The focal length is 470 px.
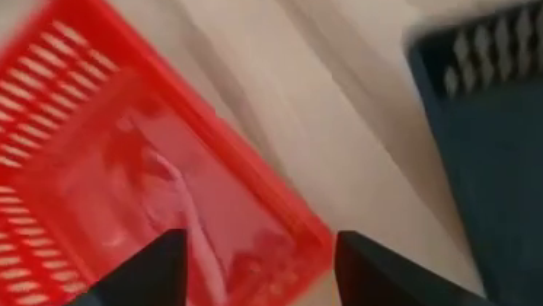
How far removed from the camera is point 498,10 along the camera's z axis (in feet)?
0.529

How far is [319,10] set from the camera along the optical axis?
0.738 ft

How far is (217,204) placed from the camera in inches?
8.34

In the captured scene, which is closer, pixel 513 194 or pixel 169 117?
pixel 513 194

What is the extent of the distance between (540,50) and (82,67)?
18.8 centimetres

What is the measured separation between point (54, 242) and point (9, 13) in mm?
131

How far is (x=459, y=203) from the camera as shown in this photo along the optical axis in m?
0.168

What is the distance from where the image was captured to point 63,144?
0.745 ft

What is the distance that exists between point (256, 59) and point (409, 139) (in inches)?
3.06

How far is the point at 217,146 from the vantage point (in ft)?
0.696

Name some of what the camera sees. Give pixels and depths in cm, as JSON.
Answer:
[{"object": "tilted red basket", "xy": [114, 200], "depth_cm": 21.9}]

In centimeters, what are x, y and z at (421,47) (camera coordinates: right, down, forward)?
(4.9, -3.5, 16.3)

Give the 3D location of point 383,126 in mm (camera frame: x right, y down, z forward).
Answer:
(47, -11, 211)

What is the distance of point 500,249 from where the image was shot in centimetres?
19.5

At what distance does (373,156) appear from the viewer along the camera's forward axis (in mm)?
209

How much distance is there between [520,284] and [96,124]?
7.78 inches

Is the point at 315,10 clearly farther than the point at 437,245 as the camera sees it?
Yes
